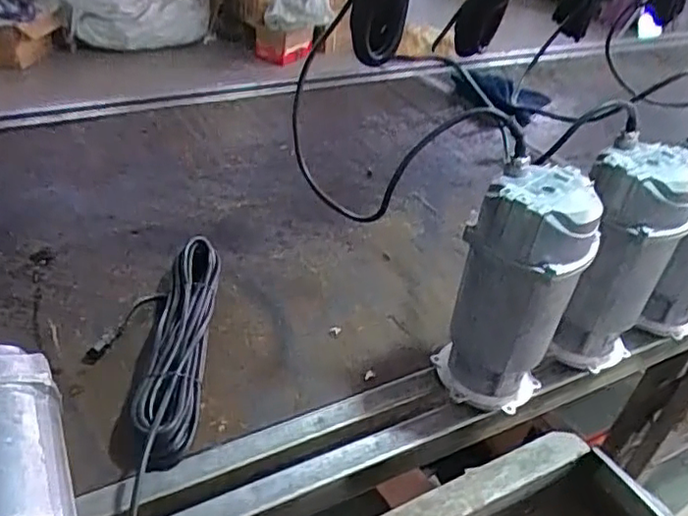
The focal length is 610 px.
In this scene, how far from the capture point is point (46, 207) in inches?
45.03

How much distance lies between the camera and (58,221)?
1.12m

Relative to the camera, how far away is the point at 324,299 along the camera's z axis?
954 mm

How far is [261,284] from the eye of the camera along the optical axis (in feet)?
3.19

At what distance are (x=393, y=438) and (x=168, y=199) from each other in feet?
2.03

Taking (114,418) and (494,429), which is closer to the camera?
(114,418)

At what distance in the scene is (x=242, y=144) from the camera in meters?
1.36

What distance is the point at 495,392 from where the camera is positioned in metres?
0.80

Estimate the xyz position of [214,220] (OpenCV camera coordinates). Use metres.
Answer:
(-0.241, -0.070, 1.131)

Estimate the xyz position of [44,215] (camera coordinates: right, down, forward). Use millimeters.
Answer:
(-567, -81, 1133)

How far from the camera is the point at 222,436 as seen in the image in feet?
2.43

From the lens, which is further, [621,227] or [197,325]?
[197,325]

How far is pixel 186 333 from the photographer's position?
0.80 meters

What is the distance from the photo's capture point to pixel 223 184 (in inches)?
46.68

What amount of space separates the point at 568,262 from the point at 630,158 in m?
0.18

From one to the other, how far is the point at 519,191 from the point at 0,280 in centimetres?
78.7

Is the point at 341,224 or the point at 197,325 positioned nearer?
the point at 197,325

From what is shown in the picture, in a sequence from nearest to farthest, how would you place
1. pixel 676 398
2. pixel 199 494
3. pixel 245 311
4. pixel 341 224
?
pixel 199 494 → pixel 245 311 → pixel 341 224 → pixel 676 398

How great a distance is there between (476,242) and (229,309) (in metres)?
0.40

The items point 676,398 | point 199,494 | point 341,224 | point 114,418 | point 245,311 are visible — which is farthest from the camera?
point 676,398

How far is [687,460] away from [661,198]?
53.77 inches

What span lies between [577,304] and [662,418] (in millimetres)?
627

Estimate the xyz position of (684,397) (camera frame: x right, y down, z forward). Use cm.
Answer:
(66.7, 27.5, 124.6)
